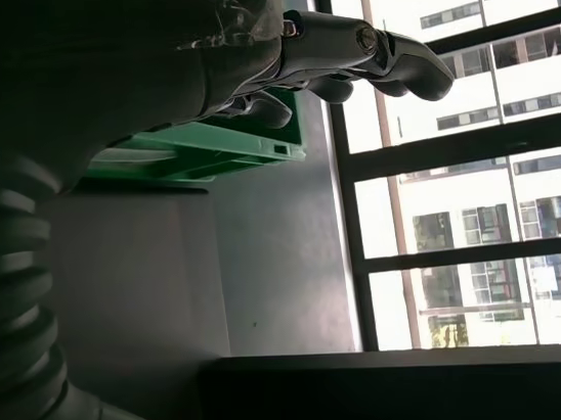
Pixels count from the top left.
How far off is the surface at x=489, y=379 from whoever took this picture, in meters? 0.262 m.
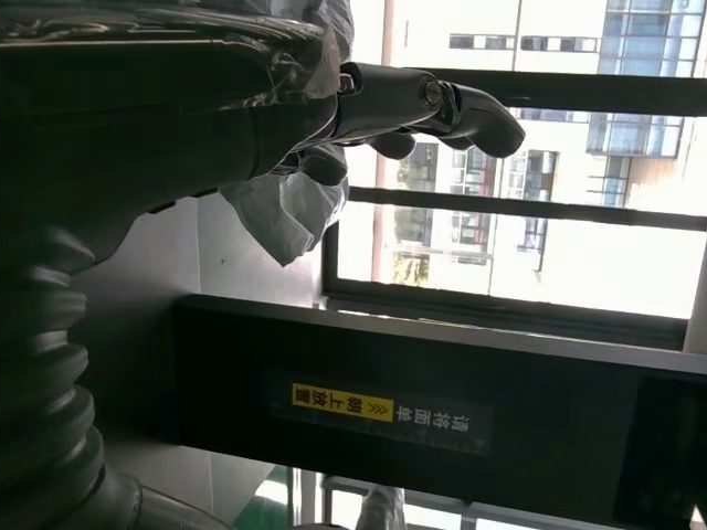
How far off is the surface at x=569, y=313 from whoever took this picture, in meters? 2.341 m.
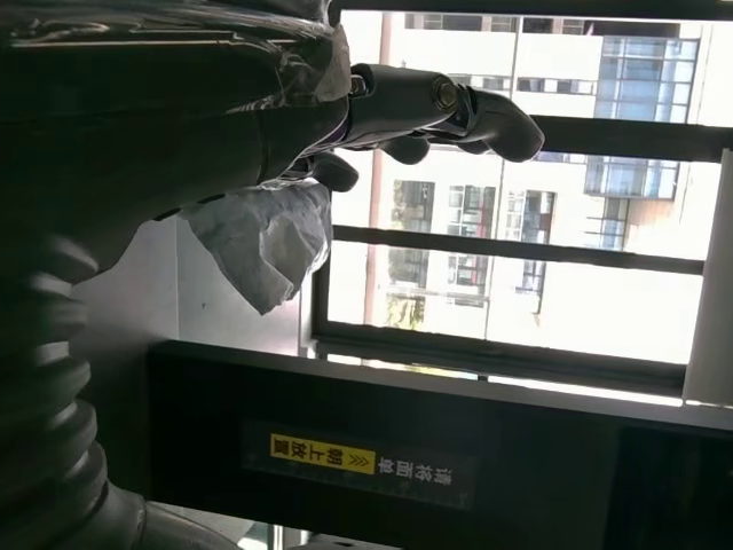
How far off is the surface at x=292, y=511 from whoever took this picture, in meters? 0.445 m.
